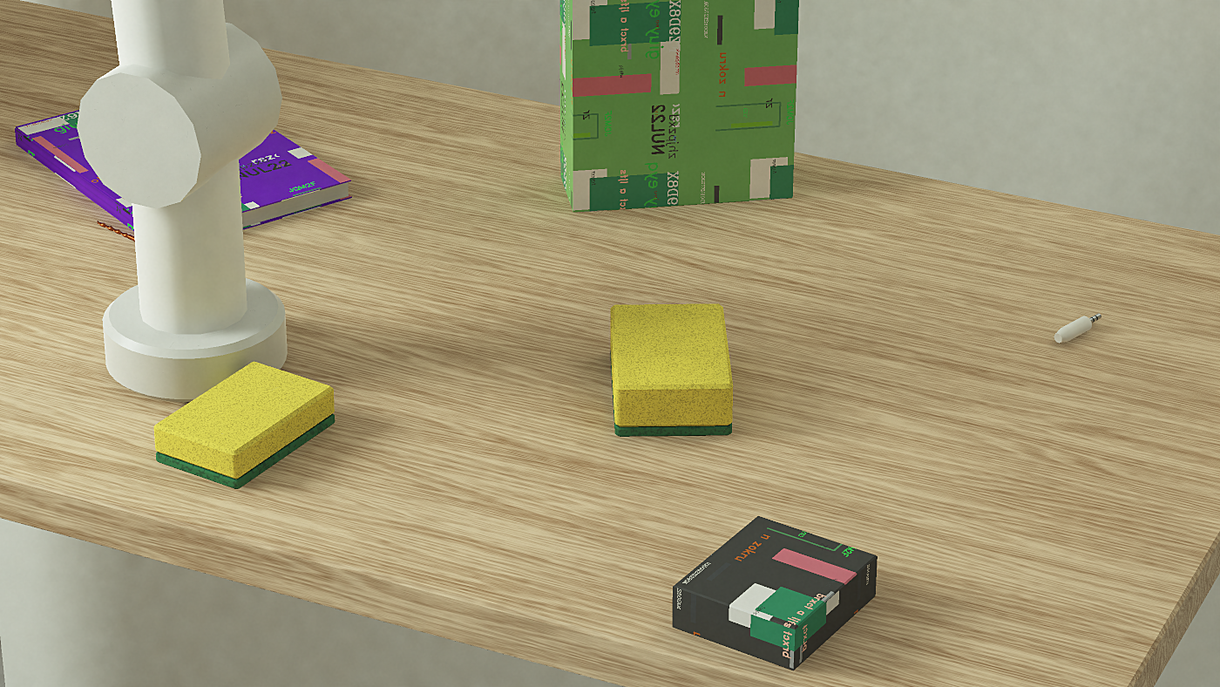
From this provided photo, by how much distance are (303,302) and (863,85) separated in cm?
56.1

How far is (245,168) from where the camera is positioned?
2.14m

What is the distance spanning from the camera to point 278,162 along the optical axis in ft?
7.04

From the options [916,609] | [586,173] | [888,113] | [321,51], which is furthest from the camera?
[321,51]

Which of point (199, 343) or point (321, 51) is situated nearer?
point (199, 343)

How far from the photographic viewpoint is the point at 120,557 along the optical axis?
114.85 inches

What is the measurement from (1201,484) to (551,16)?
0.83 metres

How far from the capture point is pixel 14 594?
299.9cm

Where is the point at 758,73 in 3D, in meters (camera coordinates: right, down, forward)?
(0.097, -0.175, 2.081)

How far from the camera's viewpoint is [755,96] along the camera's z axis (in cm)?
208.8

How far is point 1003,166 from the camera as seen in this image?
2.35 meters

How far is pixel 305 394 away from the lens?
1837 mm

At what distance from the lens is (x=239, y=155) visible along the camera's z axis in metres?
1.85

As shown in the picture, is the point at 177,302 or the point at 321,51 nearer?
the point at 177,302

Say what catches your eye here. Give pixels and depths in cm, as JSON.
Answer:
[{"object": "box", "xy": [775, 592], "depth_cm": 164.8}, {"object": "plug", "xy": [1075, 328], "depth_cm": 194.8}]

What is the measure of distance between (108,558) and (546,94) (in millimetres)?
708

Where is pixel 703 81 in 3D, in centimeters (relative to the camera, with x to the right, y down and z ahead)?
(6.1, -17.0, 207.7)

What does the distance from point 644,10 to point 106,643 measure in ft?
3.80
